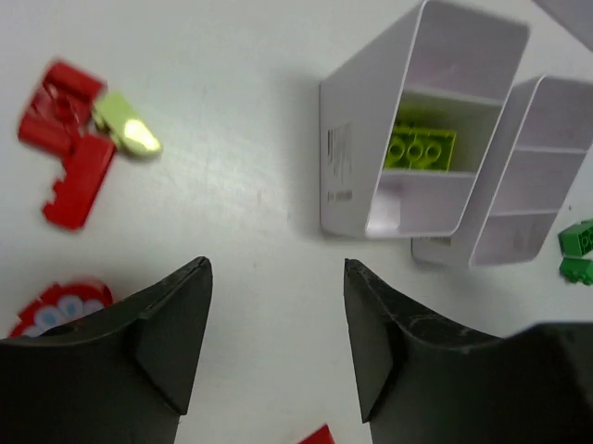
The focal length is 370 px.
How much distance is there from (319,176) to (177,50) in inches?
6.14

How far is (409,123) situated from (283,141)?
0.352 feet

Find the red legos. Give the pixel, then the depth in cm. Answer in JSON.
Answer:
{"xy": [69, 138], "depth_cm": 23.8}

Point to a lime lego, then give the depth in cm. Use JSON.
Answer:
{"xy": [421, 149], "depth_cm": 27.3}

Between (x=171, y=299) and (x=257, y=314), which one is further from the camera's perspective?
(x=257, y=314)

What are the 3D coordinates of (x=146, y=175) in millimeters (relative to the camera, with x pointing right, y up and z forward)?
(-109, 38, 277)

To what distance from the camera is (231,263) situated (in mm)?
304

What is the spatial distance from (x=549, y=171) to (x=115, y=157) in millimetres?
372

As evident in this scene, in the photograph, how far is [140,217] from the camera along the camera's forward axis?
0.276 m

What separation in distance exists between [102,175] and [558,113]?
0.374m

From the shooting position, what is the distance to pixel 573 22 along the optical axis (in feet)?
1.519

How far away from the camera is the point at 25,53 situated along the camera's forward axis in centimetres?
24.5

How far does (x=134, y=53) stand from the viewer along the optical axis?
0.271 meters

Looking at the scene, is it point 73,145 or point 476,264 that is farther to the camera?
point 476,264

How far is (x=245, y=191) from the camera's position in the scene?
307 millimetres

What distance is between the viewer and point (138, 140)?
0.245 m

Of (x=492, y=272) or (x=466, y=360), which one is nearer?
(x=466, y=360)

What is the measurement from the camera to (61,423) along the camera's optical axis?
0.191ft

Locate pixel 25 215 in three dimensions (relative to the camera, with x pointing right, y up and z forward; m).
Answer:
(-0.181, 0.007, 0.247)
